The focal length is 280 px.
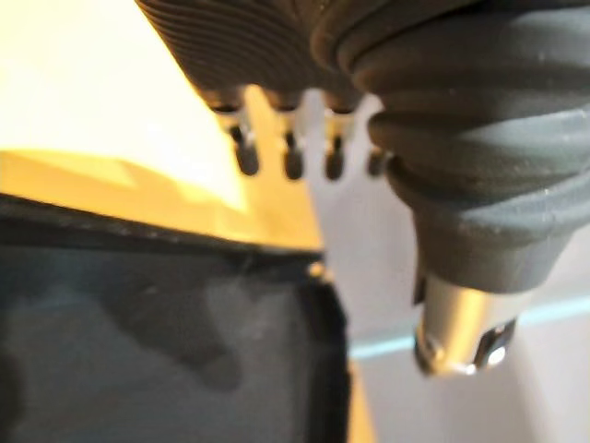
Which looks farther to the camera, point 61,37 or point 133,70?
point 133,70

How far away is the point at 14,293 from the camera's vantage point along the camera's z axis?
8.2 centimetres

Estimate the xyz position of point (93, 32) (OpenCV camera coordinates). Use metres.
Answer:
(-0.091, -0.085, 0.120)

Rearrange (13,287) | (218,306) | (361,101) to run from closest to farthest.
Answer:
(13,287), (361,101), (218,306)

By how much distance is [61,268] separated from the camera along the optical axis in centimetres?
9.3

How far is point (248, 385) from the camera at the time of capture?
15.3 cm

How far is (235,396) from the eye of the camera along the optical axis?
0.145 m

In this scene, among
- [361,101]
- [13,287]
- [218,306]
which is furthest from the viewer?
[218,306]

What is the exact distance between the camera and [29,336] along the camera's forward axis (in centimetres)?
8.3

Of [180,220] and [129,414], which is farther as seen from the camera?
[180,220]

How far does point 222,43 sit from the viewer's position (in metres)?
0.082

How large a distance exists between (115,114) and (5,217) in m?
0.063

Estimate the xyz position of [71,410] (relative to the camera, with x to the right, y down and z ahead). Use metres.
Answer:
(-0.074, 0.057, 0.088)

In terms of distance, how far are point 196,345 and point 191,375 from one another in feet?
0.039

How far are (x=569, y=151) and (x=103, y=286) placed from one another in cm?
13.4

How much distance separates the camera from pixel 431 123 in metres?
0.055

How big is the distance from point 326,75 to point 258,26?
2.8cm

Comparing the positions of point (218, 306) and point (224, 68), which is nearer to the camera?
point (224, 68)

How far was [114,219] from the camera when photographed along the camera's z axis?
0.107 m

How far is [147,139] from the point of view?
0.136 meters

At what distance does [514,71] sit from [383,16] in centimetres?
2.4

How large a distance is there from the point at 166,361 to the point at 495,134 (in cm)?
12.9

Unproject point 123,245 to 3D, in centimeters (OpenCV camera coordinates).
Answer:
(-7.0, 0.6, 10.8)
